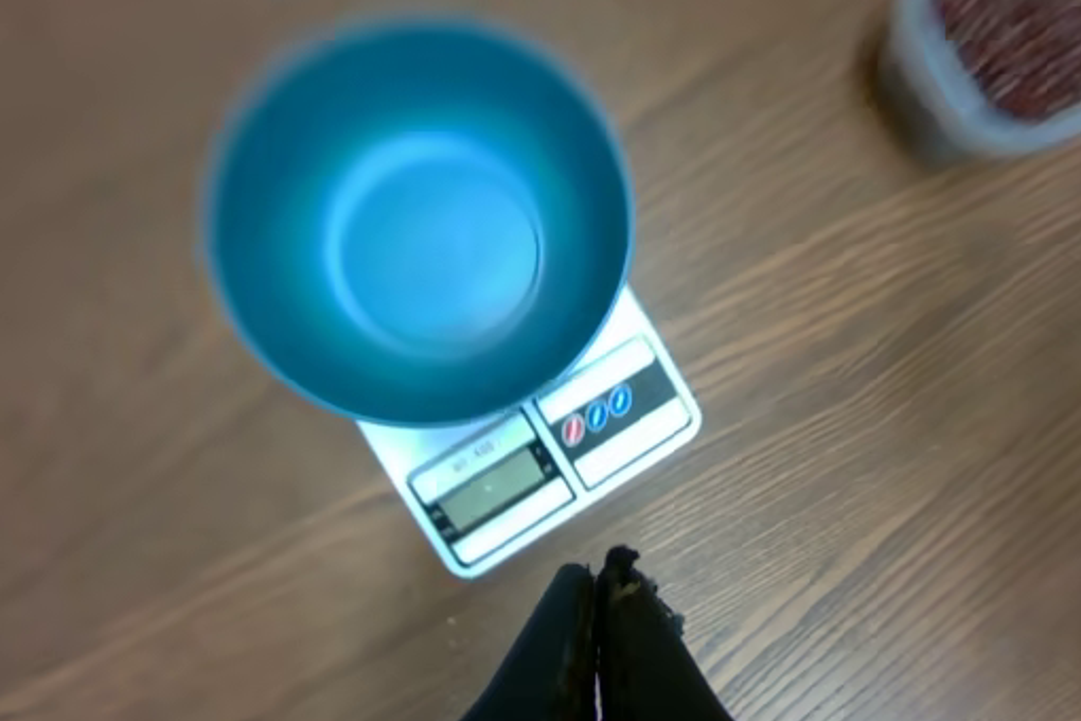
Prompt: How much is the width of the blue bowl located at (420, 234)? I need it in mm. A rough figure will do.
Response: Something like 164 mm.

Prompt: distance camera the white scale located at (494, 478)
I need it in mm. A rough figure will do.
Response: 347 mm.

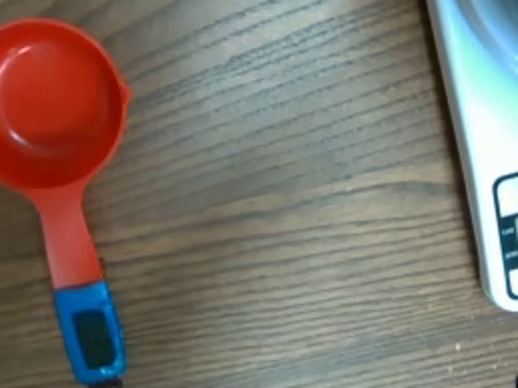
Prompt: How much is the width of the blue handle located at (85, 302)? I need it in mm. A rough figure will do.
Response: Something like 23 mm.

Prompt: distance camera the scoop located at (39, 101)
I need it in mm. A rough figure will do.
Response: 262 mm.

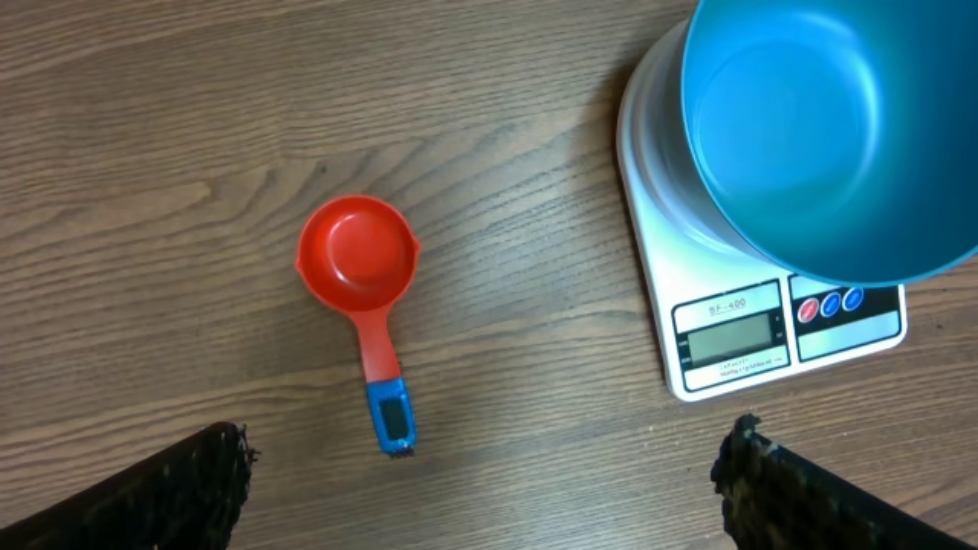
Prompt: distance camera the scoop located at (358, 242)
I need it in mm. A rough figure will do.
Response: 289 mm.

